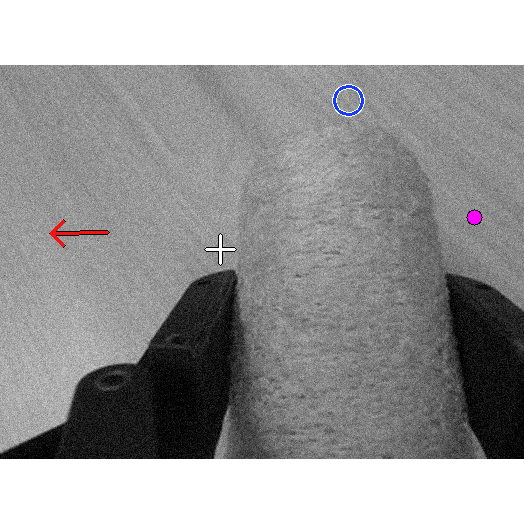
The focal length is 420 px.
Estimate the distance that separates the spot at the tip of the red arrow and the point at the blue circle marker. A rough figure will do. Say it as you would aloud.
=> five inches
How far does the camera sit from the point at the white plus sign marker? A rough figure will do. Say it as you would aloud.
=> six inches
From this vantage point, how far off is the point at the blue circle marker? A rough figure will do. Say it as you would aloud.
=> seven inches
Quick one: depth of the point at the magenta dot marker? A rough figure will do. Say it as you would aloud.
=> six inches
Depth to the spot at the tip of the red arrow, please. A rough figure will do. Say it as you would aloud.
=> six inches
